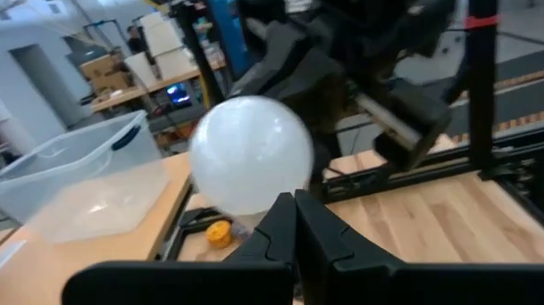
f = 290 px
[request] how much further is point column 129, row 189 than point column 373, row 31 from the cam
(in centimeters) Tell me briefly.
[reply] by 66.8cm
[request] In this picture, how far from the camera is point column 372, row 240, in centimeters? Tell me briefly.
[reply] Somewhere near 60.7cm.
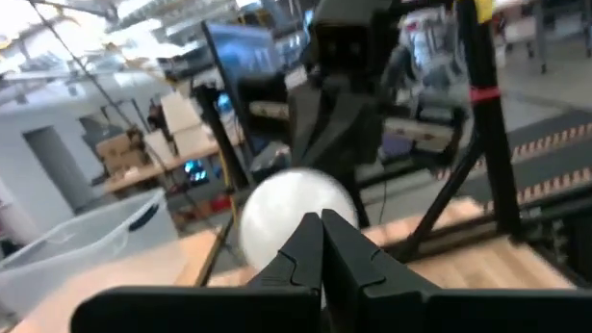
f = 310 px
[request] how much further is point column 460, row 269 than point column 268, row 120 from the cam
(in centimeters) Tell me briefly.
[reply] by 36.1cm
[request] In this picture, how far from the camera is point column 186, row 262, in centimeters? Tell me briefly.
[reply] Somewhere near 104.5cm.
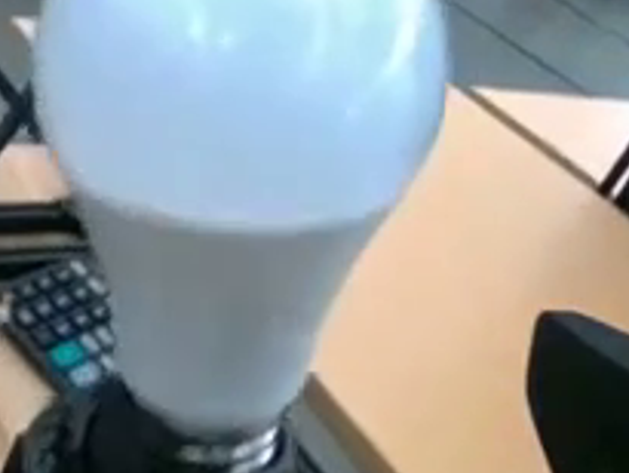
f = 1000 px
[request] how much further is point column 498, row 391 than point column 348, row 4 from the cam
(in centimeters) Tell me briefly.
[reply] by 78.2cm
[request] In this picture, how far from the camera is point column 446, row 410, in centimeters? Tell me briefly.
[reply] Somewhere near 83.5cm.
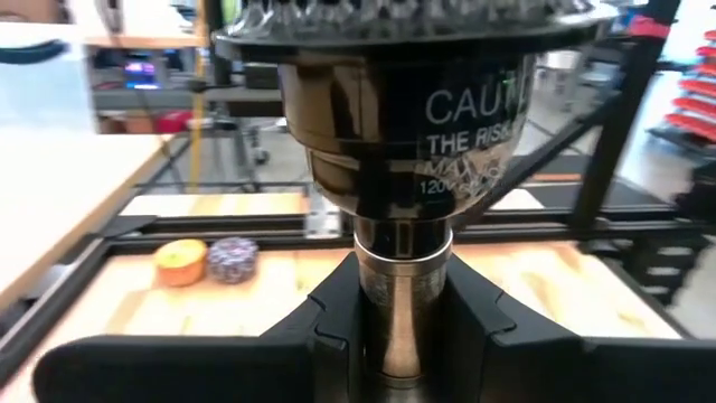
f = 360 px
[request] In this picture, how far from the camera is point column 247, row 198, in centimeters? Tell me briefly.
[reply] Somewhere near 50.4cm.
